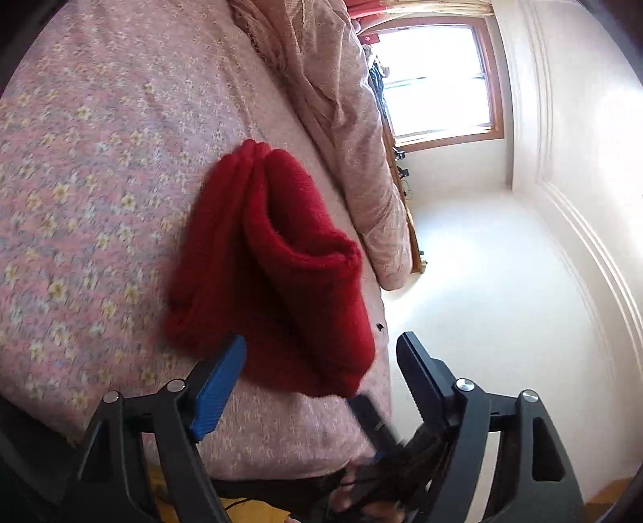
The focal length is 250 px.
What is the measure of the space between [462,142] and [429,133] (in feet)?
1.389

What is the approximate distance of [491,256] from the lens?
6.705 feet

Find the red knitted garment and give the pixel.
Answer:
(273, 274)

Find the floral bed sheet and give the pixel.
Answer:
[80, 201]

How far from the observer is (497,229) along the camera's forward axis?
2199 mm

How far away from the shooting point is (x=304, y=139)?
48.6 cm

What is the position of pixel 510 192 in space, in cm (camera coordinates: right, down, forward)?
(250.1, -102.0, 242.7)

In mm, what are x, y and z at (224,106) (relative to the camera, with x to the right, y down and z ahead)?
(-107, -180, 213)

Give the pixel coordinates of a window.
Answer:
(434, 81)

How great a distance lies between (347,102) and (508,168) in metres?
3.214

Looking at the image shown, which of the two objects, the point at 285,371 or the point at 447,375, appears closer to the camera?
the point at 447,375

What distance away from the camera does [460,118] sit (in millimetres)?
2155

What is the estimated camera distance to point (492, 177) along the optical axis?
2.500 m

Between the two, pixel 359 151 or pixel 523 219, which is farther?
pixel 523 219

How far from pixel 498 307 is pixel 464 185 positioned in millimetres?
1742

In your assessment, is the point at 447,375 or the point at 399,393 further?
the point at 399,393

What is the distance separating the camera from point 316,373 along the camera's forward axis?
22.6 cm

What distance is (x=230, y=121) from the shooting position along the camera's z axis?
221 mm

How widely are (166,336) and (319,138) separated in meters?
0.552

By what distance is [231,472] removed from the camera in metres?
0.134
